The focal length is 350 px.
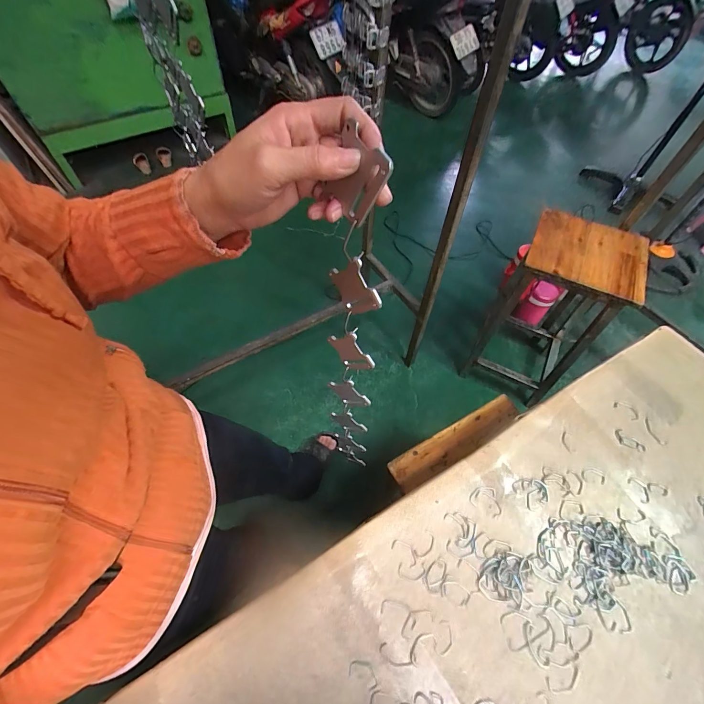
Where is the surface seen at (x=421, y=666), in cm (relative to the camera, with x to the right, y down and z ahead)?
(7.2, 32.5, 35.8)

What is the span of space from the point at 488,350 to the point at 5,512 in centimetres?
177.6

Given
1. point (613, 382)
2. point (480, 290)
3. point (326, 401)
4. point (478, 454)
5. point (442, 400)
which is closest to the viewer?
point (478, 454)

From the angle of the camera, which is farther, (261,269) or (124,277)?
(261,269)

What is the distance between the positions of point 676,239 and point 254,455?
2777mm

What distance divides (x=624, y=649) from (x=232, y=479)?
0.56 m

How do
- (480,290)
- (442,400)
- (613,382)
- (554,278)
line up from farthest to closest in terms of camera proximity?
1. (480,290)
2. (442,400)
3. (554,278)
4. (613,382)

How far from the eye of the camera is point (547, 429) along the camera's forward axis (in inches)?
20.06

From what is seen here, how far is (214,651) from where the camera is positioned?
36.0cm

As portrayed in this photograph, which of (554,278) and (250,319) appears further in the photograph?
(250,319)

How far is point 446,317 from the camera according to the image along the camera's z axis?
1840 mm

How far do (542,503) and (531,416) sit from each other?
12.2 cm

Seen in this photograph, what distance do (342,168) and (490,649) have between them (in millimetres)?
483

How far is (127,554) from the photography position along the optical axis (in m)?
0.31

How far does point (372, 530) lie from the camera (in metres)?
0.43

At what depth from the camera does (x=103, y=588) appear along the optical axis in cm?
28.9

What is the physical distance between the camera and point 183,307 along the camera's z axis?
1630 millimetres

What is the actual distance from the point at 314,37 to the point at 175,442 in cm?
257.8

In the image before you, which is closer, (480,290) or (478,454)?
(478,454)

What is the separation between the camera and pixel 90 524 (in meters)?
0.24

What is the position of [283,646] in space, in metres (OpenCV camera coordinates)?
(-0.072, 0.309, 0.364)

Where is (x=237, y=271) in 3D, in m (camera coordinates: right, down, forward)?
(-0.561, -0.397, 1.700)

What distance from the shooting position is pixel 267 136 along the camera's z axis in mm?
206
